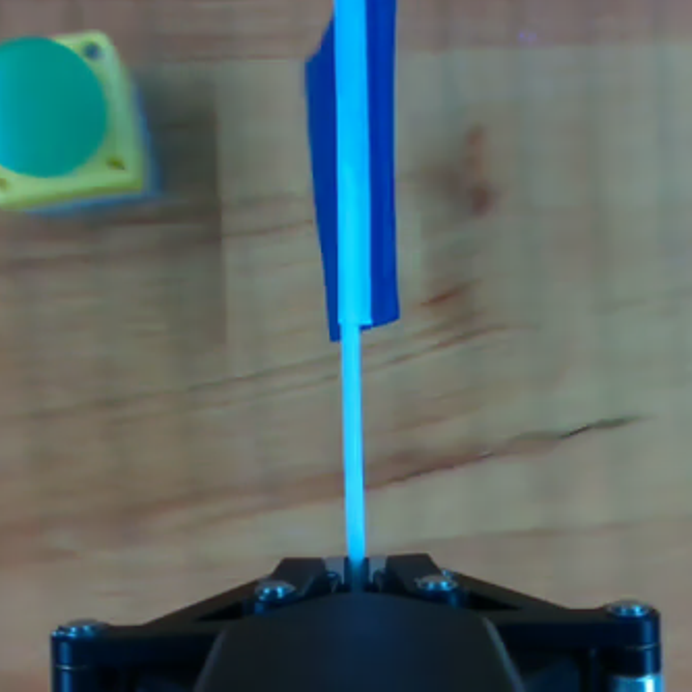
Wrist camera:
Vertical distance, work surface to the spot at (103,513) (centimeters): 0.0
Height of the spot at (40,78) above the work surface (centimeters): 8.4
